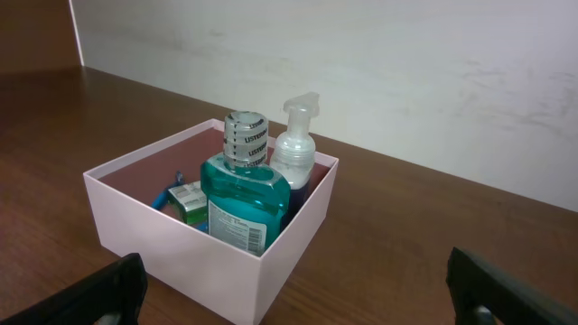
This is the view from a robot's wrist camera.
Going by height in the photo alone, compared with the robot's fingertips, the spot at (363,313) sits lower.
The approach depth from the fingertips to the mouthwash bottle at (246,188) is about 12.0 cm.
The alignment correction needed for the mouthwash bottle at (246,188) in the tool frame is 3.1 cm left and 3.8 cm down.
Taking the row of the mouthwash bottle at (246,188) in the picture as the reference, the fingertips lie below it.
